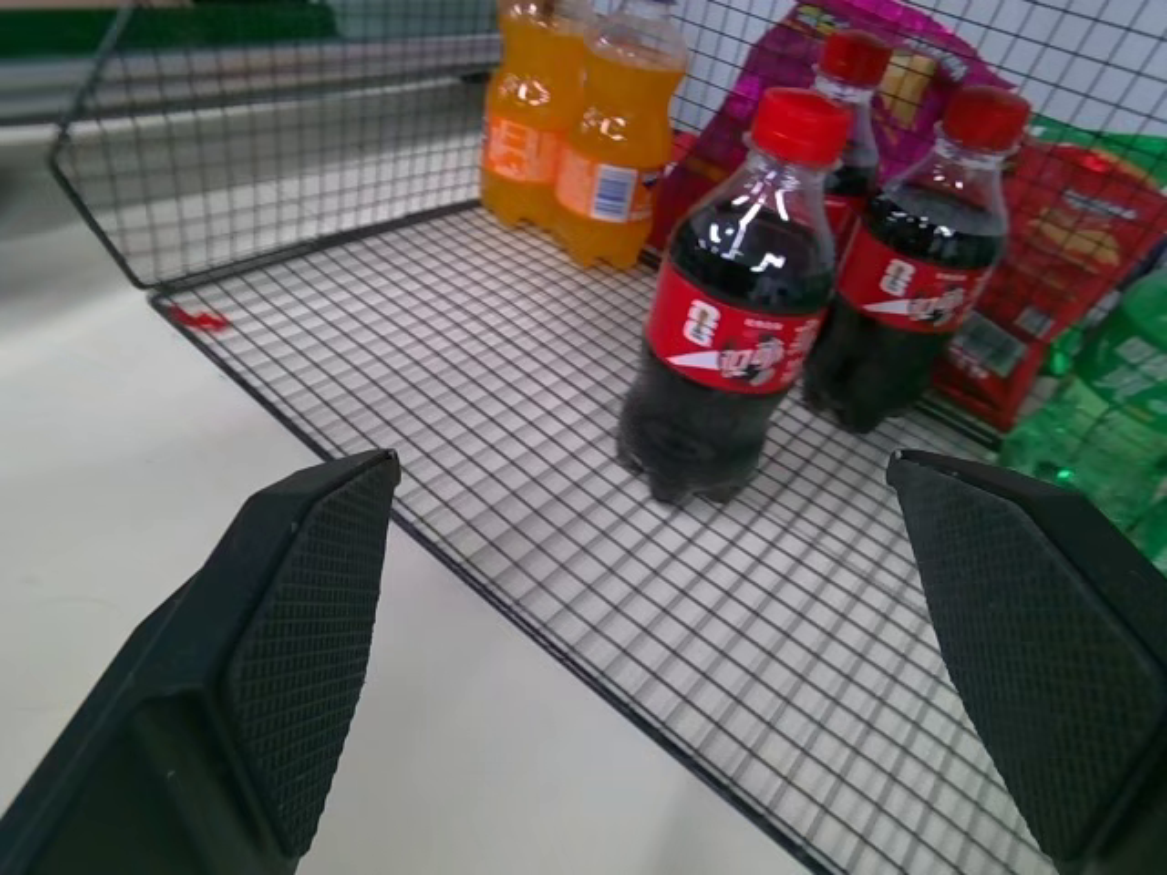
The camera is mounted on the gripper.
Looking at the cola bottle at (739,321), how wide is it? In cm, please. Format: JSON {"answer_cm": 5.8}
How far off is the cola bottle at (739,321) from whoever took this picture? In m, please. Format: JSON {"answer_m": 0.239}
